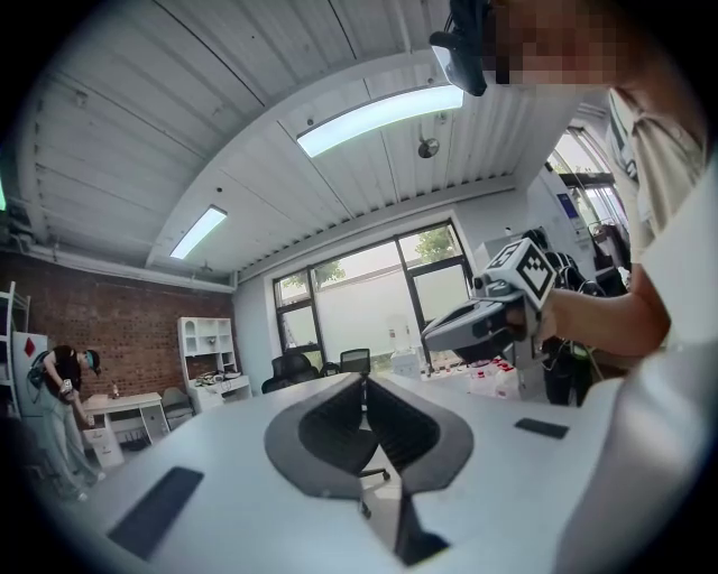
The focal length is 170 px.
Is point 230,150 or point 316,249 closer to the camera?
point 230,150

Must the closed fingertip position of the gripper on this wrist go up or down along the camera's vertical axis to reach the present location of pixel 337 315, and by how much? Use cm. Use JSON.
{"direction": "down", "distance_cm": 44.9}

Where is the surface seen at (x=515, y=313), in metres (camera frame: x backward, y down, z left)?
(-0.144, 0.029, -0.169)

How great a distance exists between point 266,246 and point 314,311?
1414 mm

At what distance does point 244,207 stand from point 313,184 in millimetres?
904

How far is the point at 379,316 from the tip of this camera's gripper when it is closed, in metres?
2.56

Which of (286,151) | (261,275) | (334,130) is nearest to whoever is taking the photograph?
(334,130)

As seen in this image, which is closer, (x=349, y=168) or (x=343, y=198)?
(x=349, y=168)

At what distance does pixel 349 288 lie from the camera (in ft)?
9.30

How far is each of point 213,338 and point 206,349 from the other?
9.94 inches

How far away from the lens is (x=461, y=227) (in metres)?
2.01

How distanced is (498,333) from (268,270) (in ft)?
11.47

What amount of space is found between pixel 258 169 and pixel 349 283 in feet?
6.73

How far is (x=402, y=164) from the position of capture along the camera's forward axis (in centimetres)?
163.3

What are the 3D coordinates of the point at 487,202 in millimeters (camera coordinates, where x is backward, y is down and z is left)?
(-1909, -1193, -1811)

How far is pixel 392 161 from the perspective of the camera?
1585 mm

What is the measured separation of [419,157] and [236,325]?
4.38 m

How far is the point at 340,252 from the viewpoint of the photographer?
9.330 ft

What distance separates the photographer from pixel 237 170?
122.8 centimetres

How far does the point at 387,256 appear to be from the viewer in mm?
2695

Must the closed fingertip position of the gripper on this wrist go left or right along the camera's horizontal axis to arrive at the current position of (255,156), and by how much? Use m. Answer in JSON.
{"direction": "left", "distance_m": 0.955}

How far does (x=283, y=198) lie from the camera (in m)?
1.79

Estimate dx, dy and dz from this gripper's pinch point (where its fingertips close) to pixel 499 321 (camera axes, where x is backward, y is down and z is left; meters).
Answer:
(-0.040, -0.016, -0.144)

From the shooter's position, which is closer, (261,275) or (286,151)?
(286,151)

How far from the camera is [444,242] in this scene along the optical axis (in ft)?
7.88

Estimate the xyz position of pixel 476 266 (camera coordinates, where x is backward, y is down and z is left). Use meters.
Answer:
(-1.900, -0.257, -1.489)

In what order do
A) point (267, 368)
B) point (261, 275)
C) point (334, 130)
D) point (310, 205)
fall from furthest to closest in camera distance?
1. point (261, 275)
2. point (267, 368)
3. point (310, 205)
4. point (334, 130)
